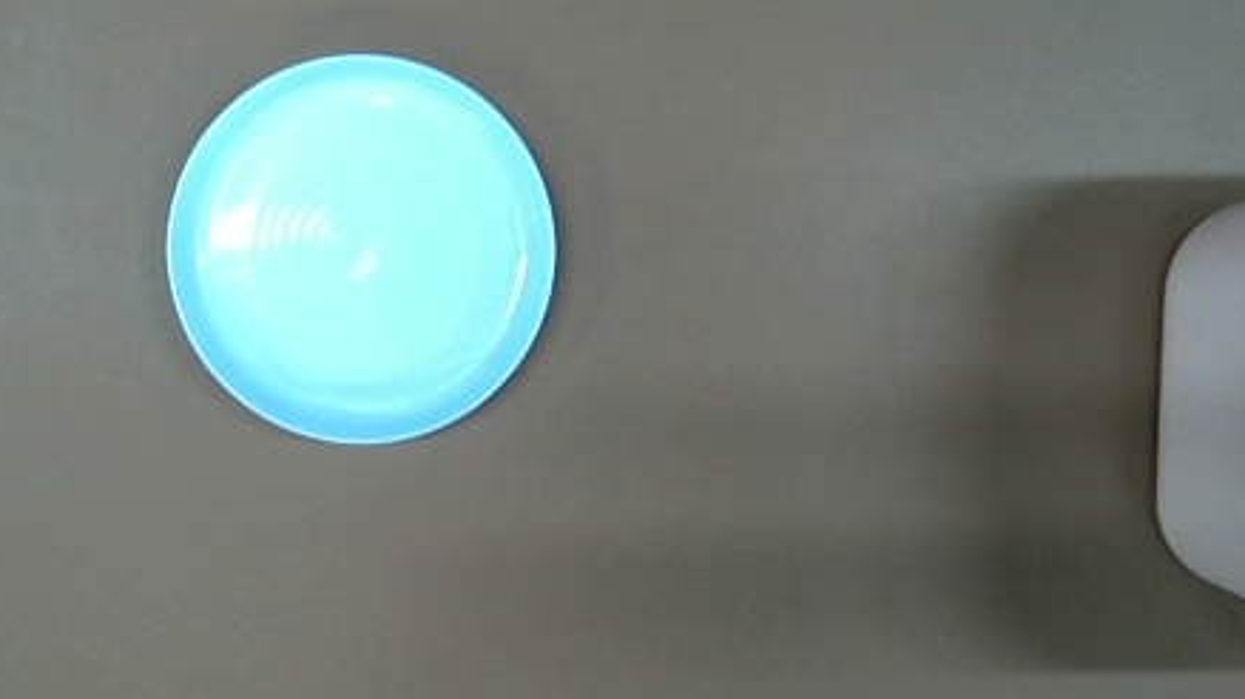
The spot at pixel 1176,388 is 27 millimeters above the work surface.
